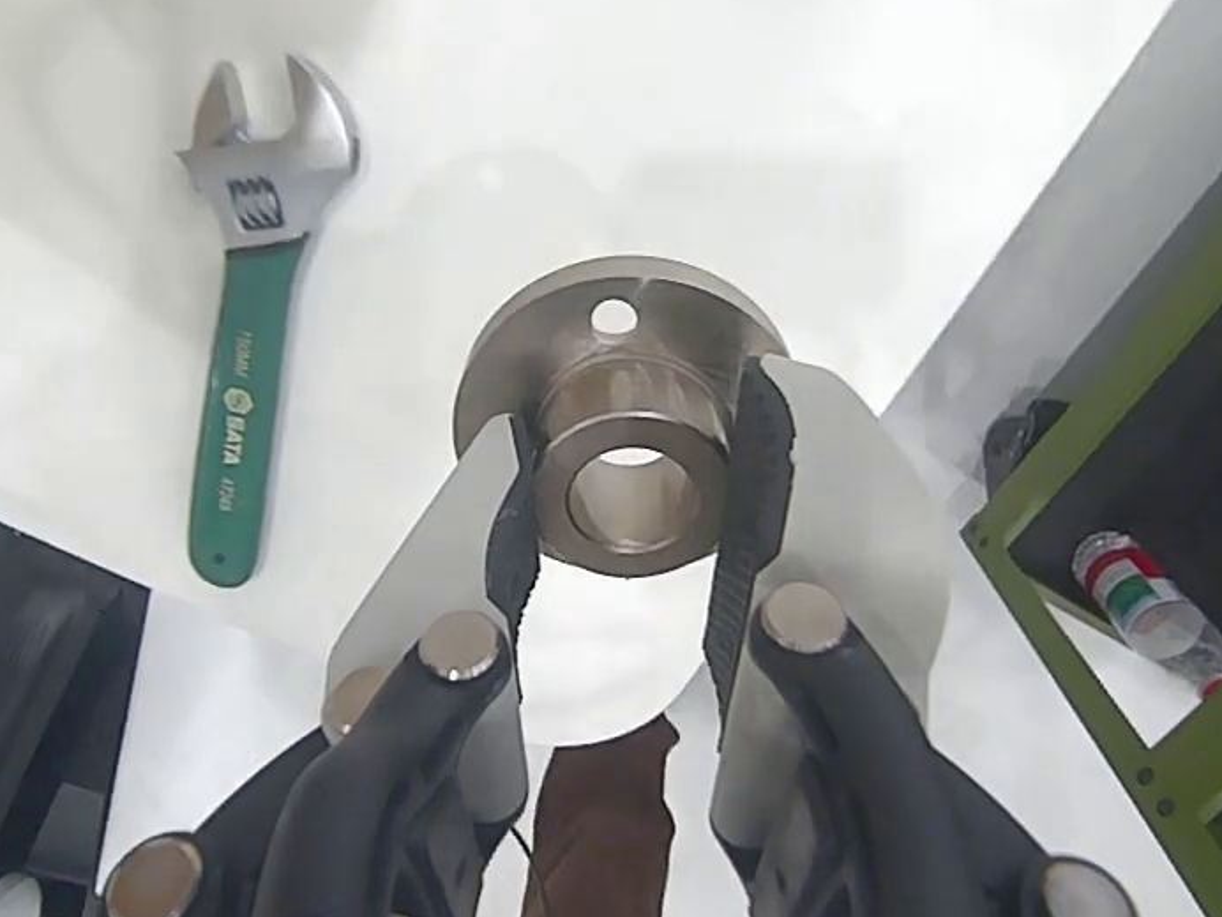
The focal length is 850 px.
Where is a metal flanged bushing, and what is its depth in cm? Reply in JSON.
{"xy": [620, 361], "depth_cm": 12.7}
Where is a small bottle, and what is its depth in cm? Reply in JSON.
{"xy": [1145, 606], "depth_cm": 72.2}
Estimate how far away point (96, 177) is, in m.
0.218
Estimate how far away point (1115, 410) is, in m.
0.730
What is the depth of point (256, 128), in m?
0.211
